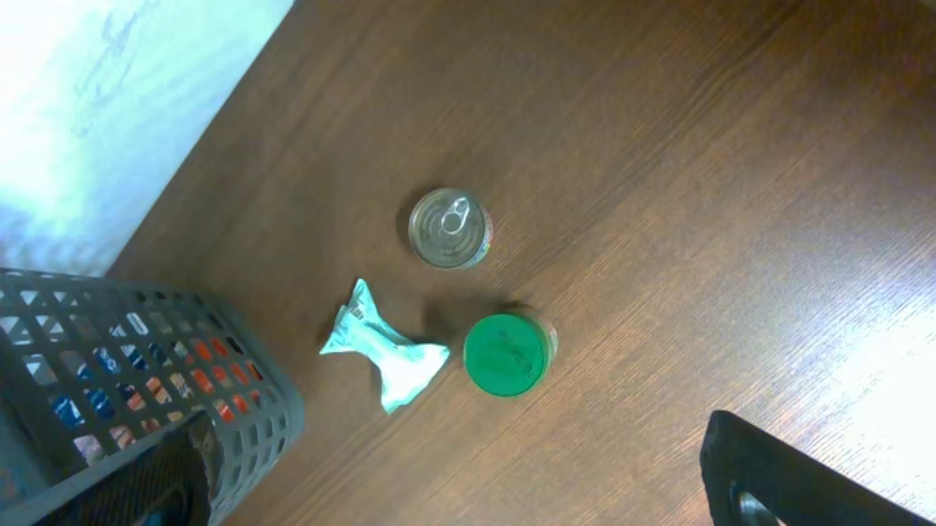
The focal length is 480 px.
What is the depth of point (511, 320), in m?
0.37
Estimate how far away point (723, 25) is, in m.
0.40
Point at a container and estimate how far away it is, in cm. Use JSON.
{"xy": [449, 219], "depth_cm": 44.2}
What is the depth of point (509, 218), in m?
0.46
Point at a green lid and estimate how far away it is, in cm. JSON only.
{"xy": [505, 342], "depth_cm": 37.2}
